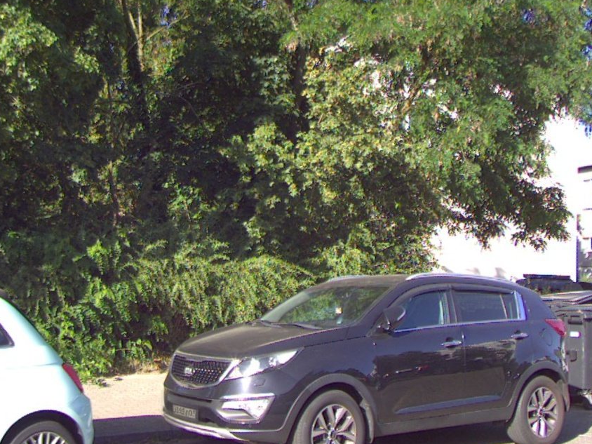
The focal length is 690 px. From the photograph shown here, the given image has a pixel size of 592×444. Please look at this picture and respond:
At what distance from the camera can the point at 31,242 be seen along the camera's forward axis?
9.30m

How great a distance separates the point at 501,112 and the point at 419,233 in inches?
98.6

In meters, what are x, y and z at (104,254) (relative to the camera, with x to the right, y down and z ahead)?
(-2.78, 0.44, 9.77)

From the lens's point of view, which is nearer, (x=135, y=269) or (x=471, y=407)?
(x=471, y=407)

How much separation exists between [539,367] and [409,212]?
5496mm

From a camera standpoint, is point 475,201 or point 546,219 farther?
point 475,201

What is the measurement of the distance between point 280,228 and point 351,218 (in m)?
1.18

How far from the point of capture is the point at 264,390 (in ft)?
17.7

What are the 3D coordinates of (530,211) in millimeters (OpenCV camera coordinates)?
(4305, -149, 14215)

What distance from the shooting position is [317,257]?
1222 cm

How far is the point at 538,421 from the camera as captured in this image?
7249 millimetres

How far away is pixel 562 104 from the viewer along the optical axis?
11.4m

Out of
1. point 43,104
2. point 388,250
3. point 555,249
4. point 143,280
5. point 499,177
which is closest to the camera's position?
point 43,104

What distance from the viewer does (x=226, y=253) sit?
37.6ft

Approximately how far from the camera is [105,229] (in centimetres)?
997

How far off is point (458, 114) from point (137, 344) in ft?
19.3

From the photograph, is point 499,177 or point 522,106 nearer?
point 522,106

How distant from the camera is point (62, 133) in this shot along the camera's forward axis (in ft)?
31.1

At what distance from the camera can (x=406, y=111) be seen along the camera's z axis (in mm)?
12300

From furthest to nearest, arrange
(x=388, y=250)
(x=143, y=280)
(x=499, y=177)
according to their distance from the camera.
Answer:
(x=499, y=177), (x=388, y=250), (x=143, y=280)

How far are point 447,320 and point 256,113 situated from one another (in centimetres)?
581

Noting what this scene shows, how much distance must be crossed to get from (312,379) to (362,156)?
6.11 metres

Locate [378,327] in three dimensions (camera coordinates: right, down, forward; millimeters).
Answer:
(672, 861, 6013)
